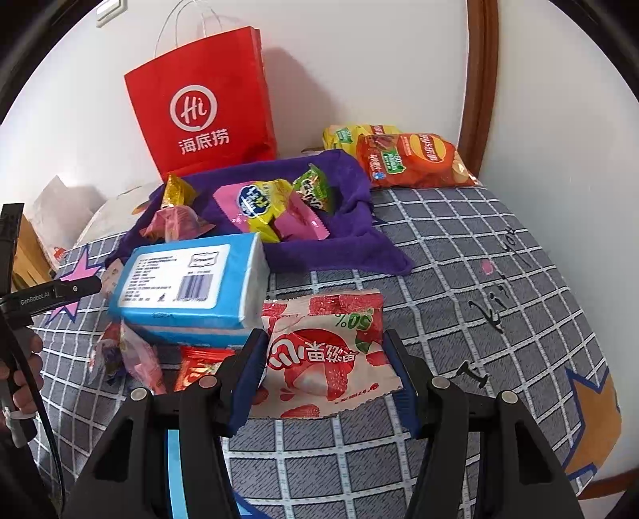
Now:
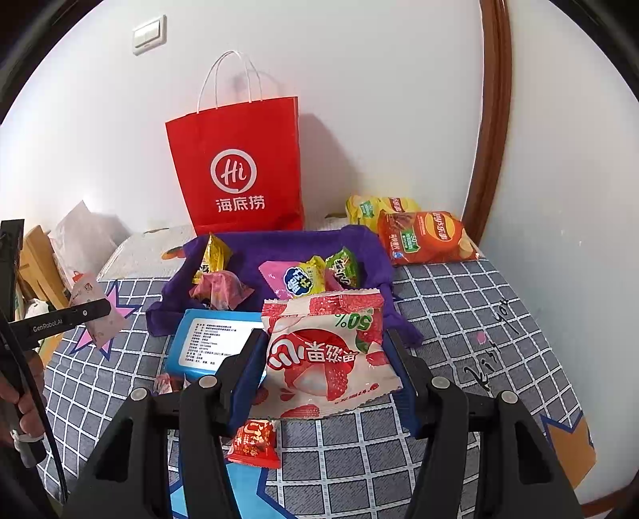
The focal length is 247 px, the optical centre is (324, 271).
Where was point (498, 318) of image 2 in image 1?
[505, 248]
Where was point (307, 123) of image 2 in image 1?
[275, 58]
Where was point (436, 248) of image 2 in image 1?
[425, 169]
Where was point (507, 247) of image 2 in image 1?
[508, 181]
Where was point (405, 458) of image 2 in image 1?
[392, 425]
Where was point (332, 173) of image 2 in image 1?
[305, 105]
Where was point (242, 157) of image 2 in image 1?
[200, 92]
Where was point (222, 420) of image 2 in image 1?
on the gripper
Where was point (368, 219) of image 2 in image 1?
[345, 145]
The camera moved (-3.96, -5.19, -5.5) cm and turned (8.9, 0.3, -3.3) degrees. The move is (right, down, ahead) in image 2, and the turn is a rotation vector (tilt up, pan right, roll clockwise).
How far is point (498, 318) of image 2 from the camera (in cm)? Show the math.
In image 1: (505, 248)
Lens distortion: too large to triangulate
Depth ≈ 31.8 cm
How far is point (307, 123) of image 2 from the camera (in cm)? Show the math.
In image 1: (275, 58)
Lens distortion: too large to triangulate
Depth ≈ 44.6 cm
